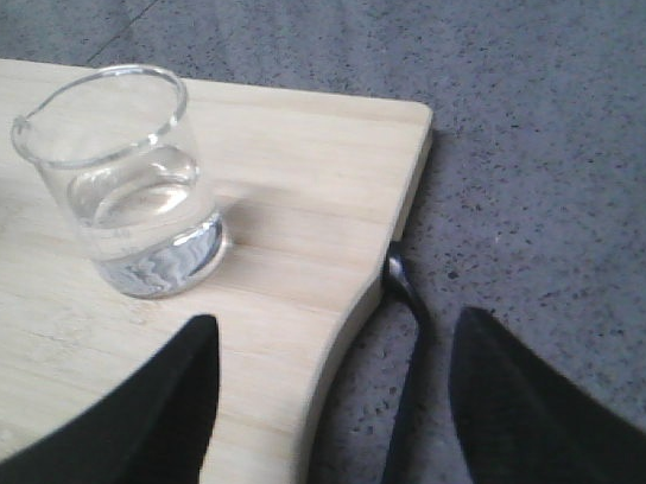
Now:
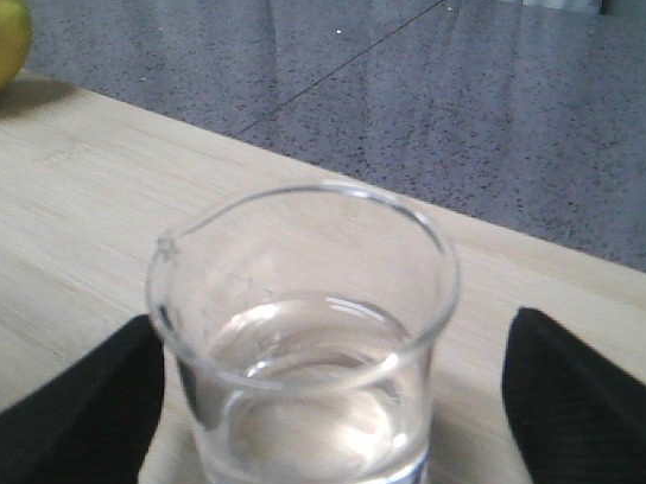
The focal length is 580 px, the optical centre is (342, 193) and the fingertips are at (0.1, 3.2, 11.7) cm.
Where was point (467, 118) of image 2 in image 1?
[275, 14]
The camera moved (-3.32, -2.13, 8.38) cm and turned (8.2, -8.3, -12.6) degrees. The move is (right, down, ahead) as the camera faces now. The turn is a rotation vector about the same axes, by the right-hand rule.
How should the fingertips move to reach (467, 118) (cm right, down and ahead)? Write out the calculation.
Match in image 1: (275, 14)
Lens distortion: small
Without the rotation = (275, 14) rotated by (-8.2, 8.3, 12.6) degrees = (390, 101)
Shift in x = 390 - 467 = -77 px
Pixels from centre = 390 - 342 = 48 px
Depth = (focal length × move right - pixels from centre × move ahead) / shift = (580 × (-3.32) - 48 × 8.38) / (-77) = (-1925.6 - 402.24) / (-77) = -2327.84 / (-77) = 30.2 cm
Right of the camera = (x - centre x) × depth / focal length = (467 - 342) × 30.2 / 580 = 6.5 cm
Down from the camera = (y - centre y) × depth / focal length = (118 - 193) × 30.2 / 580 = -3.9 cm
Offset = (right, down, depth) - fingertips = (6.5, -3.9, 30.2) - (0.1, 3.2, 11.7) = (6.4, -7.1, 18.5) cm
If I closed now, would that point be between the fingertips? no
